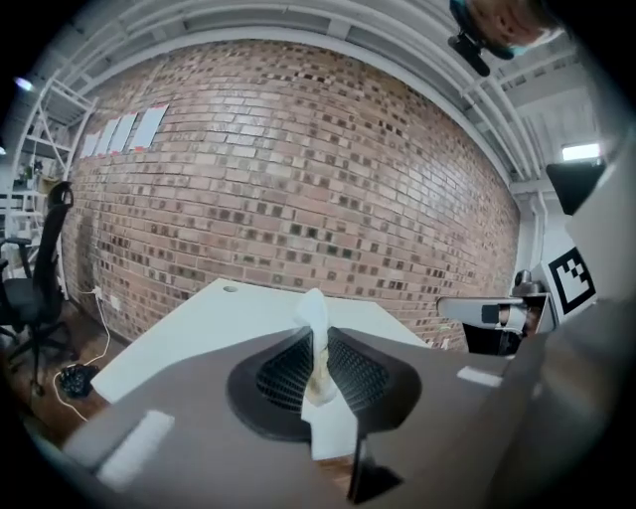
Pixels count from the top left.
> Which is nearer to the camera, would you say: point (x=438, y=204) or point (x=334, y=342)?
Point (x=334, y=342)
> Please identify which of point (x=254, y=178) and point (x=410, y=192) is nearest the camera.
Point (x=254, y=178)
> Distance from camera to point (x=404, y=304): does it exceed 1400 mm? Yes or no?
No
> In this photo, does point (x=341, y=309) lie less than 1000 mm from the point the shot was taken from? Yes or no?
Yes
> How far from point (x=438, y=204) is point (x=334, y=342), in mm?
1110 mm
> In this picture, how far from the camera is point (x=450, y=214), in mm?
820 mm
